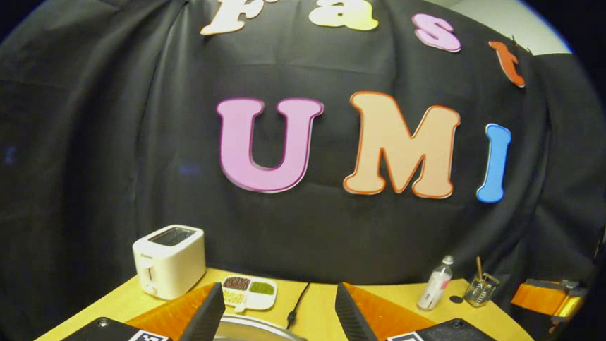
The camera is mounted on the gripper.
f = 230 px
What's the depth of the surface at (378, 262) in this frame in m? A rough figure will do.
0.62m
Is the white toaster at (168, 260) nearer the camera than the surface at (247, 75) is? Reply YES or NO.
YES
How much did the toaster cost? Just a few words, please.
Can't tell from the photo.
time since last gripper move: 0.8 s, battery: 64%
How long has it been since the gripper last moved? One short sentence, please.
The gripper last moved 0.8 s ago.
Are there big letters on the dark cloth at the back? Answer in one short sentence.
Yes, there are big letters on the dark cloth.
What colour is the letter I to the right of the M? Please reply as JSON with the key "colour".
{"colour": "blue"}
